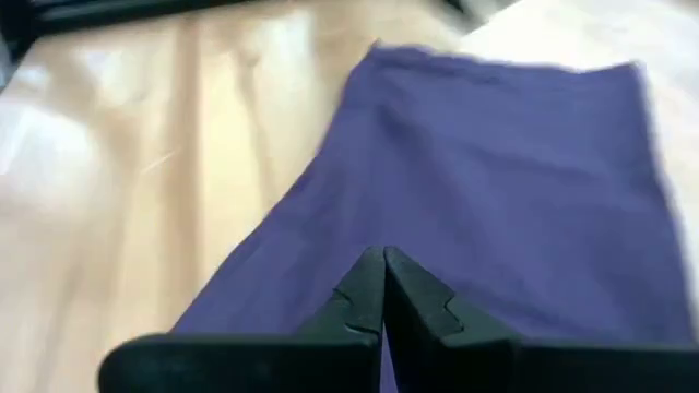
Tell me the distance from the camera to the point at (322,67).
=> It's roughly 32.6 cm from the lens.
In terms of distance to the camera, which is greater: the point at (517,132) or the point at (412,62)?
=> The point at (412,62) is the more distant one.
Quick one: depth of the point at (391,191)?
=> Somewhere near 22.4 cm.
What is the distance between the camera and the point at (677,288)?
=> Looks like 17.3 cm.
I want to know how far the point at (618,68) is from the camera.
=> The point at (618,68) sits about 29.8 cm away.
